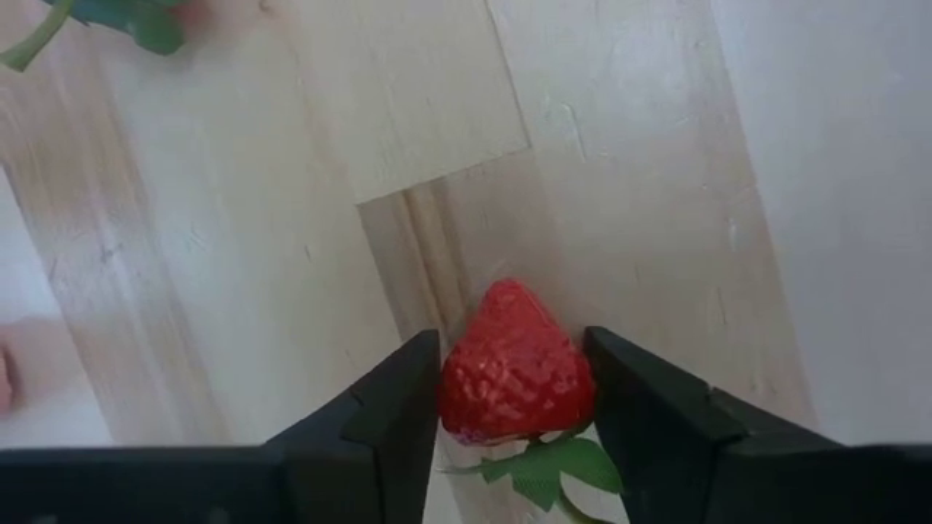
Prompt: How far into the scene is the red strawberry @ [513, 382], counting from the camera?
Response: Estimated at 3.5 inches.

